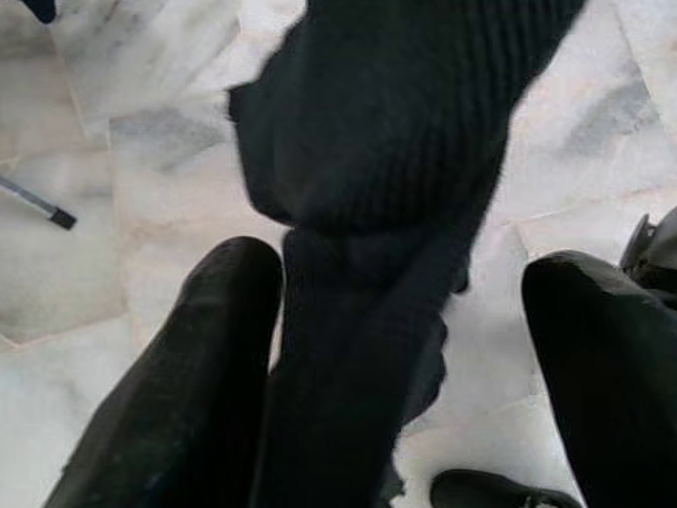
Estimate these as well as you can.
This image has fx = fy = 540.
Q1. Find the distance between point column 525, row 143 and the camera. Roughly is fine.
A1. Roughly 32 inches from the viewpoint.

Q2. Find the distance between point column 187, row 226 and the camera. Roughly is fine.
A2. Roughly 32 inches from the viewpoint.

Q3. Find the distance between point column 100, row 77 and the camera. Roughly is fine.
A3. Roughly 36 inches from the viewpoint.

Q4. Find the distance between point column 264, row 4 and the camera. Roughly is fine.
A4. Roughly 36 inches from the viewpoint.

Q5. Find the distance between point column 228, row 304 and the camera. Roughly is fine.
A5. Roughly 3 inches from the viewpoint.

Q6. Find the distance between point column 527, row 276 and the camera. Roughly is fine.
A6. Roughly 4 inches from the viewpoint.

